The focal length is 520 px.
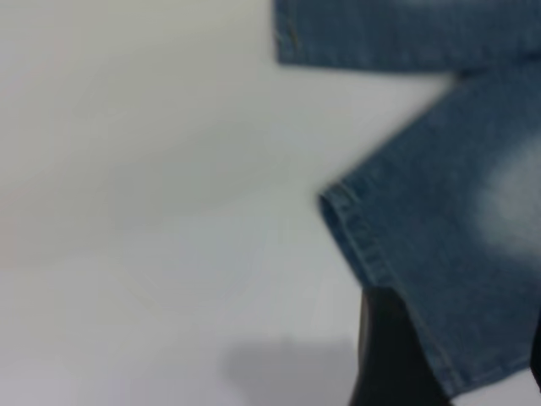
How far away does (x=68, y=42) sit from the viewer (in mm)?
460

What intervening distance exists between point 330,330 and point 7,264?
0.254 m

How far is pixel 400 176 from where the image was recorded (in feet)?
1.343

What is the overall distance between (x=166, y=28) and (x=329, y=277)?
262 mm

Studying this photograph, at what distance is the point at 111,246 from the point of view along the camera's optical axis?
1.335ft

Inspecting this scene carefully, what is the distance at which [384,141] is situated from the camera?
0.423m

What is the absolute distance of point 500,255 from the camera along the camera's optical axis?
1.280 ft

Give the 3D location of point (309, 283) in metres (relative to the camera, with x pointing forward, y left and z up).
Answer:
(0.393, -0.025, -0.056)

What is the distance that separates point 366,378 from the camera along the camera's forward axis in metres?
0.084

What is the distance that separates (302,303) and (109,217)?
167 mm

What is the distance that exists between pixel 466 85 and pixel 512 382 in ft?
0.757

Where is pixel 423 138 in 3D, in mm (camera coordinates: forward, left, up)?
(416, -117, 57)

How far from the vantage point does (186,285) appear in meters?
0.396

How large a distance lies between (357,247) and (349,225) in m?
0.018

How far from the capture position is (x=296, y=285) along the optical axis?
15.47 inches

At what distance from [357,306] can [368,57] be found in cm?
20.9

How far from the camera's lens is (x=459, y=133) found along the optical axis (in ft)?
1.358

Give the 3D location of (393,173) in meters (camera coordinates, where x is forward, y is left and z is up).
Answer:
(0.410, -0.093, 0.028)
